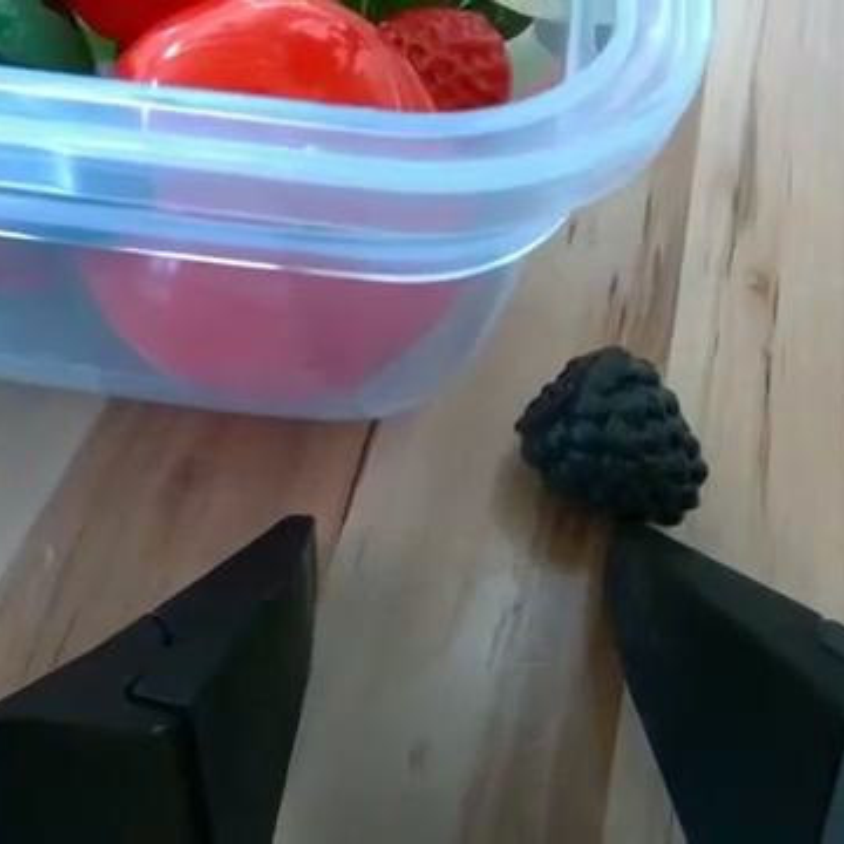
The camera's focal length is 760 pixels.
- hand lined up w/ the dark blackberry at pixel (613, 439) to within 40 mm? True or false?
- true
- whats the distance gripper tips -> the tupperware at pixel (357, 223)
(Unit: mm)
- 55 mm
